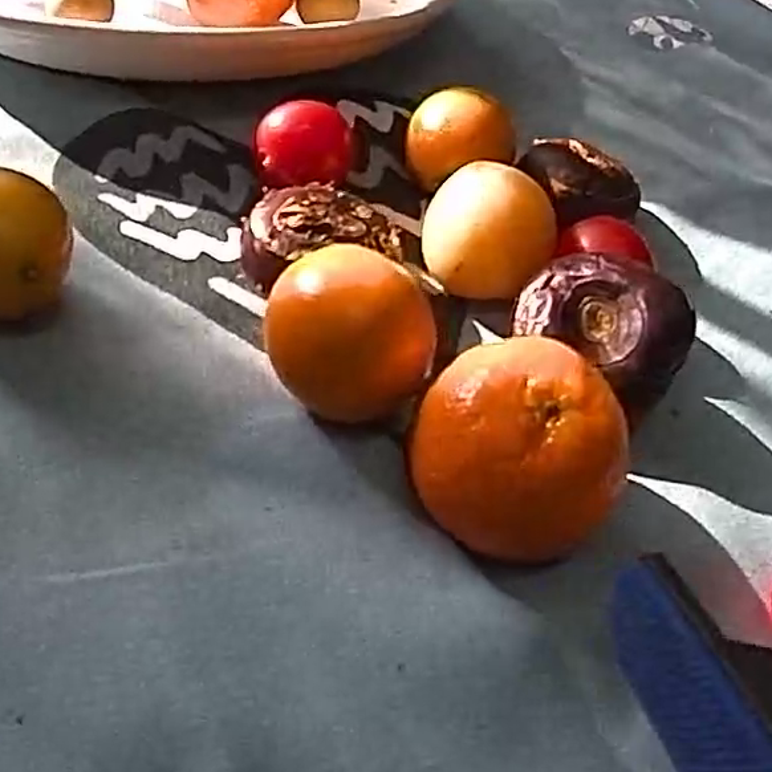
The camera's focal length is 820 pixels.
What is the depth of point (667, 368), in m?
0.18
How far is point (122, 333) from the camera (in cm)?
20.1
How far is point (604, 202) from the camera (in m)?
0.24
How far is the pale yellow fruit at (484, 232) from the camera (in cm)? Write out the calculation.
True size ≈ 3.8 cm
Endpoints: (438, 279), (535, 182)
Apparent size = √((535 − 438)² + (279 − 182)²) = 137 px
Depth = focal length × true size ÷ apparent size = 820 × 3.8 ÷ 137 = 22.7 cm
